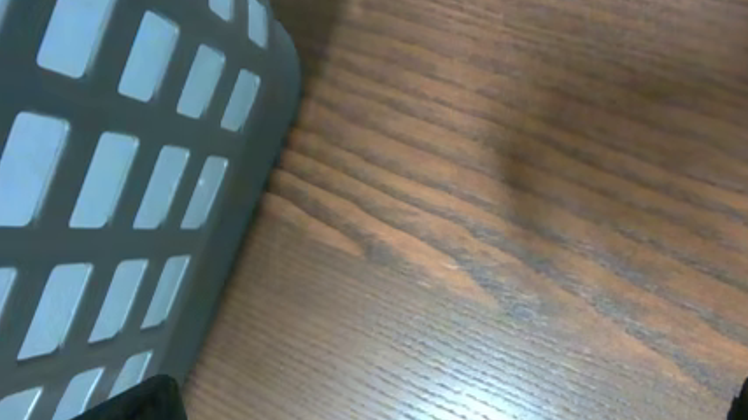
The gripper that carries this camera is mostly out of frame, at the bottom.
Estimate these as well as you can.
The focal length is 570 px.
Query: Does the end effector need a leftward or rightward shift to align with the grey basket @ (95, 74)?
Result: Left.
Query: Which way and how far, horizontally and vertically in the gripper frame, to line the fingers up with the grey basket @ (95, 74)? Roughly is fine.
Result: 3 inches left; 2 inches up.
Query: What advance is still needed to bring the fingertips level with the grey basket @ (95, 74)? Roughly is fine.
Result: 2 inches.
